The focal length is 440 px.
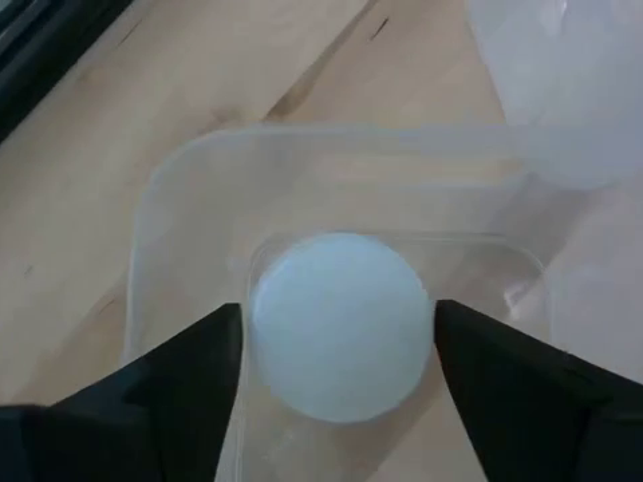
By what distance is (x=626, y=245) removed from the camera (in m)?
0.17

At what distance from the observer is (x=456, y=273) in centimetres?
17.6

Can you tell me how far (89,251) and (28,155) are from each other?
59 mm

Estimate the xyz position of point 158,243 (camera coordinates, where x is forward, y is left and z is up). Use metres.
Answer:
(0.186, 0.071, -0.001)

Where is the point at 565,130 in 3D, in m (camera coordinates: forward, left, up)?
(0.184, -0.101, 0.046)

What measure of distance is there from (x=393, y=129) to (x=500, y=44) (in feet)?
0.20

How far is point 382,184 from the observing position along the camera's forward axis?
185mm

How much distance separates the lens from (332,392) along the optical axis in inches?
3.96

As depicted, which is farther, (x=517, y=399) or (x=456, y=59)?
(x=456, y=59)

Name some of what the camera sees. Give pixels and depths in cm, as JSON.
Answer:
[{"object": "white cap", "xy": [340, 326], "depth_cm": 10.3}]

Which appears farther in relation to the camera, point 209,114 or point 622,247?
point 209,114

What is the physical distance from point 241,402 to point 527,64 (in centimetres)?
18.6

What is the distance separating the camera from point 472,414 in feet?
0.29

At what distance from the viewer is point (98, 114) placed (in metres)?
0.20

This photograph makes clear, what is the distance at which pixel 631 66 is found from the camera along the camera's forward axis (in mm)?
188

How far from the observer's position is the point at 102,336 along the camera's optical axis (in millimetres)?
179

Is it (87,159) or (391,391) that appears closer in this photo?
(391,391)
